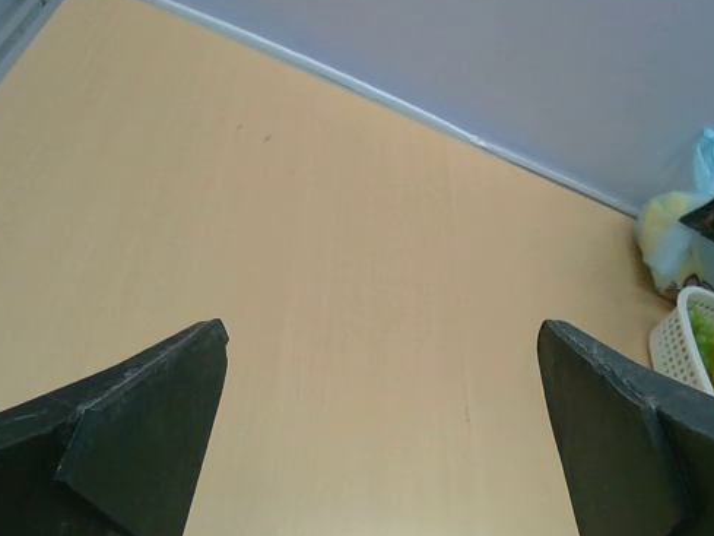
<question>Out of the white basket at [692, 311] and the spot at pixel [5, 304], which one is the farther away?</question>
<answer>The white basket at [692, 311] is the farther one.</answer>
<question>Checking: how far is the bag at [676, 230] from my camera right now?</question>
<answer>The camera is 79.2 cm from the bag at [676, 230].</answer>
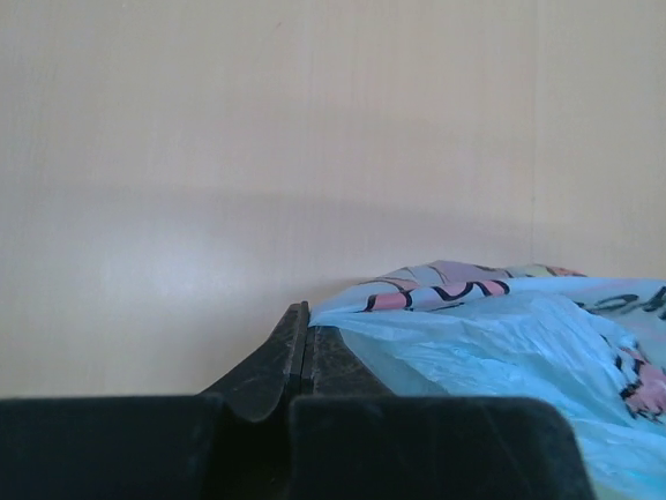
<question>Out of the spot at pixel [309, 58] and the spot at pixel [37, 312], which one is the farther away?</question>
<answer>The spot at pixel [309, 58] is the farther one.</answer>
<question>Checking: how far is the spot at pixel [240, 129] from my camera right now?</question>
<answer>The camera is 31.9 cm from the spot at pixel [240, 129].</answer>
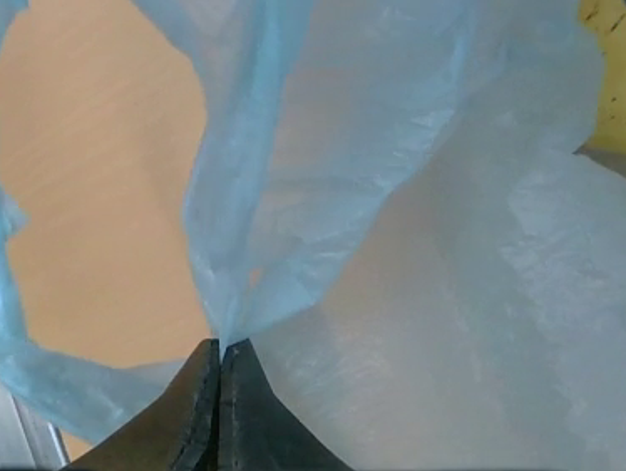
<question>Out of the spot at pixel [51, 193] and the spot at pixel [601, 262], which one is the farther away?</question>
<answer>The spot at pixel [51, 193] is the farther one.</answer>
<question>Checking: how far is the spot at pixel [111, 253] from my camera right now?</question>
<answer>The camera is 29.3 cm from the spot at pixel [111, 253].</answer>
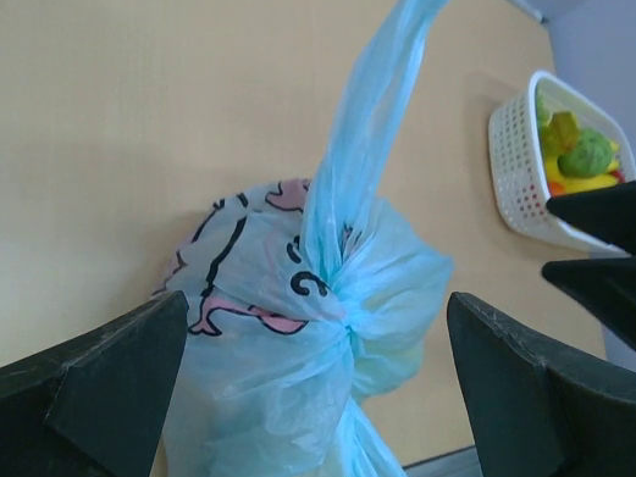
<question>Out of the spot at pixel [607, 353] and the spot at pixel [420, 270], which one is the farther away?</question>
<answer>The spot at pixel [607, 353] is the farther one.</answer>
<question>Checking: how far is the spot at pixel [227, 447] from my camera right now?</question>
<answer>The camera is 24.8 cm from the spot at pixel [227, 447].</answer>
